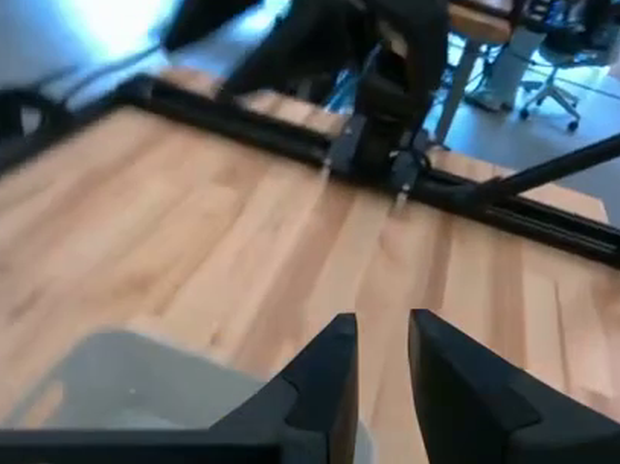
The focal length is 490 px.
Q: If I'm looking through this camera, how far away is the spot at pixel (34, 362)? (in m) Leave out the unit.
A: 0.382
Q: How much distance separates the camera from the spot at pixel (517, 98)? (in m) Leave out the unit.
A: 3.518
Q: How far off is the spot at pixel (171, 43) from whoever took this picture? (in m) Leave out the unit.
A: 0.276
Q: Tell me the distance from the viewpoint to the spot at pixel (477, 149). (in m) Leave out the unit.
A: 2.802
Q: Camera distance of the spot at pixel (83, 347)? (in m) Leave out the unit.
A: 0.308
